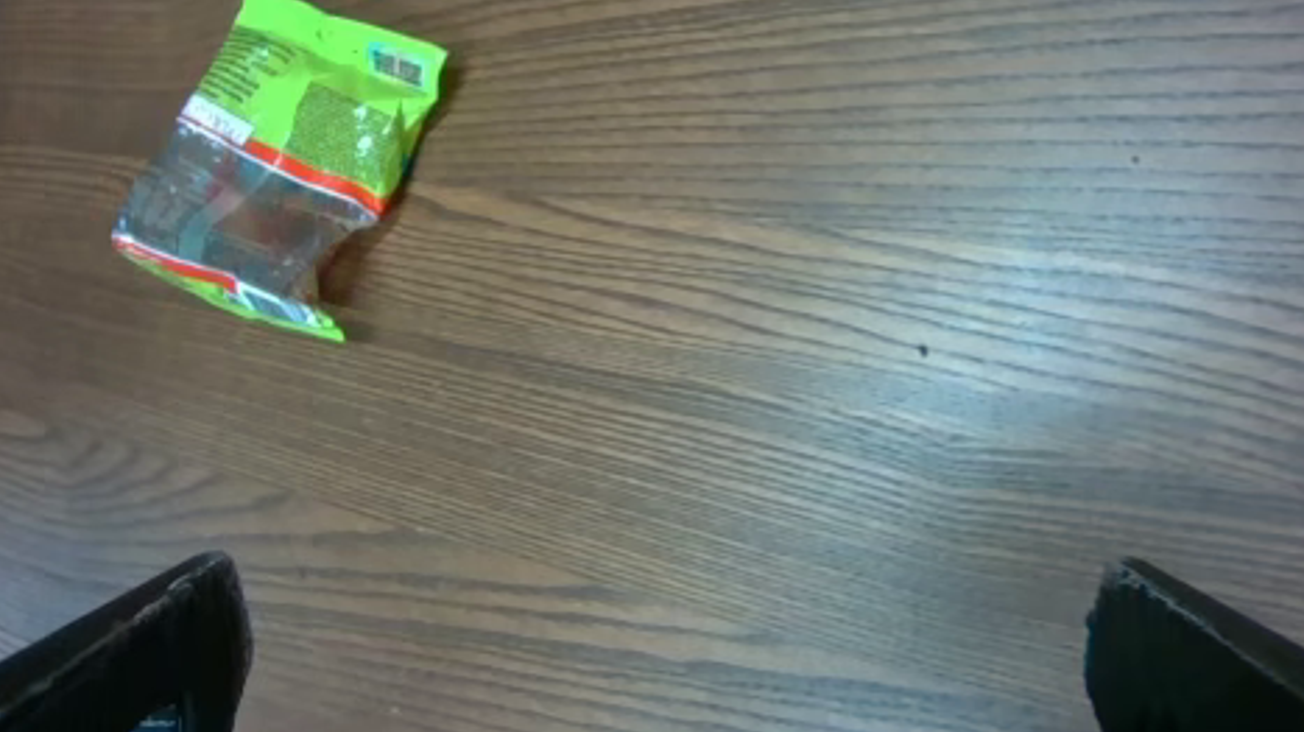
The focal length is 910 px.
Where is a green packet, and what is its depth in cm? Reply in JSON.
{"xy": [269, 180], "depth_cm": 44.5}
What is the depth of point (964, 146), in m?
0.355
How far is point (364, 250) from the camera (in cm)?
45.8
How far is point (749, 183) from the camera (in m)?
0.386
